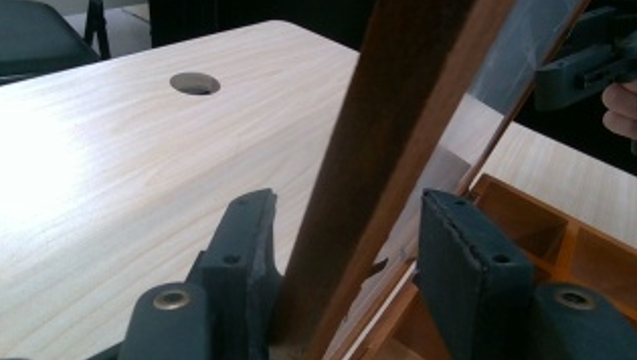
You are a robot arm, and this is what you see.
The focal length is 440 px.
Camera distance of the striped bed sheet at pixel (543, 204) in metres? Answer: can't see any striped bed sheet
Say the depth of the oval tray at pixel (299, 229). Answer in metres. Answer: not in this picture
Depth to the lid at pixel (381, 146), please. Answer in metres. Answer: 0.055
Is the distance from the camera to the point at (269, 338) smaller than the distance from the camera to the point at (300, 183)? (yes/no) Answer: yes
